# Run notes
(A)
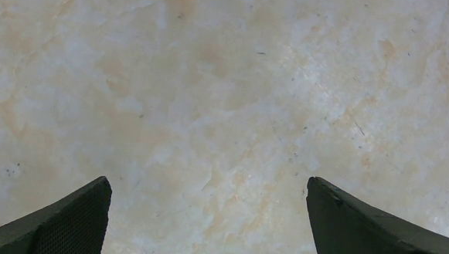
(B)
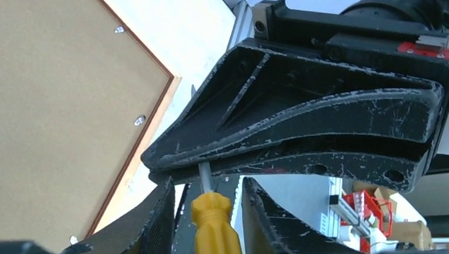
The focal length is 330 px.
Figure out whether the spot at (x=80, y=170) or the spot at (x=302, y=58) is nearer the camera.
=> The spot at (x=302, y=58)
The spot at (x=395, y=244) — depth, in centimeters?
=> 107 cm
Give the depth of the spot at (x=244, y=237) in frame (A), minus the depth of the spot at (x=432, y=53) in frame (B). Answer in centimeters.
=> 21 cm
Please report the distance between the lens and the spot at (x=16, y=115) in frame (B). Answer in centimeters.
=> 35 cm
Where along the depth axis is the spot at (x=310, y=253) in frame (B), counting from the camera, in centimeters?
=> 7 cm
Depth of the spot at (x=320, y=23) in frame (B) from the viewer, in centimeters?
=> 16 cm
